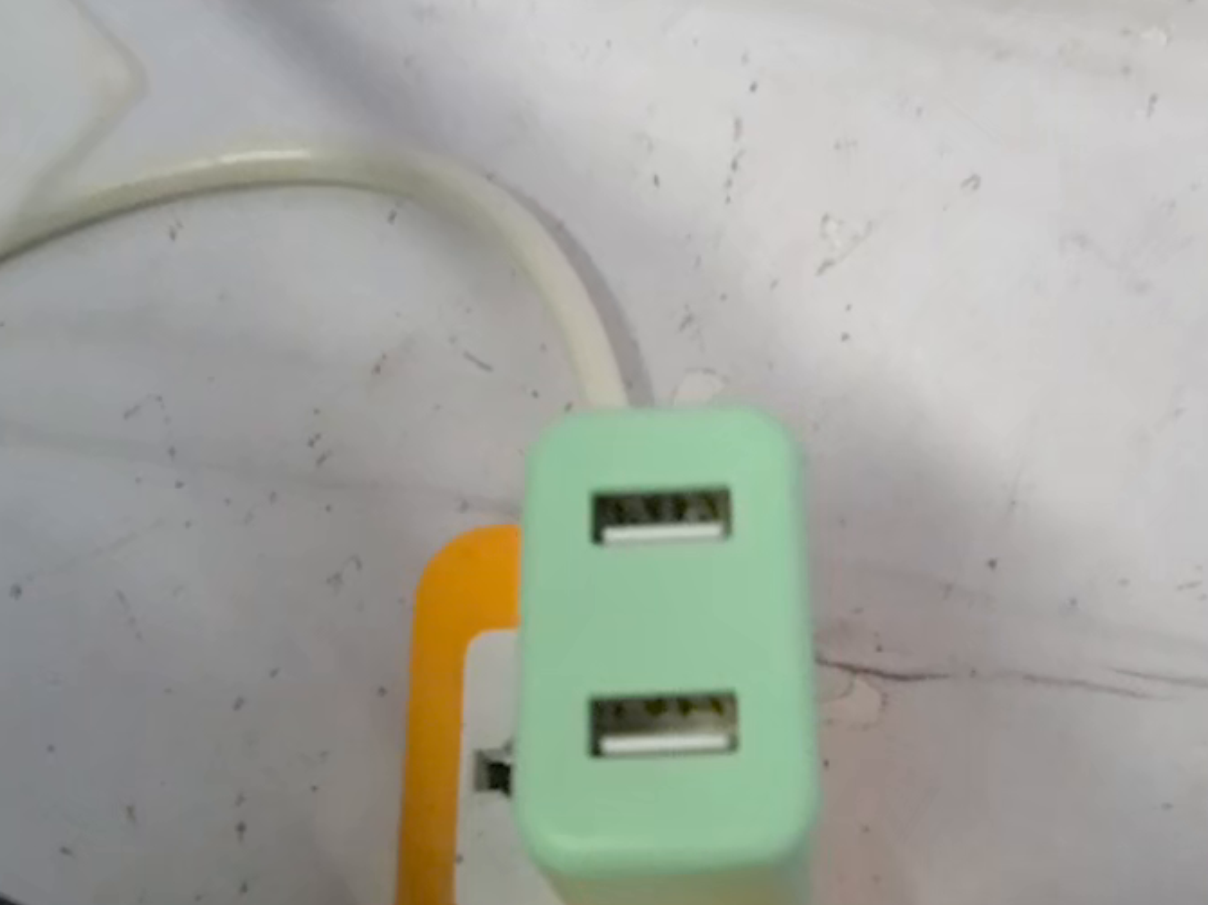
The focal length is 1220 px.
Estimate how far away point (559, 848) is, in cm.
9.8
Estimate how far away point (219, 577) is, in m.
0.193
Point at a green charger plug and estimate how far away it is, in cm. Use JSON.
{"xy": [668, 639], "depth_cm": 10.4}
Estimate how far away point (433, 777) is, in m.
0.149
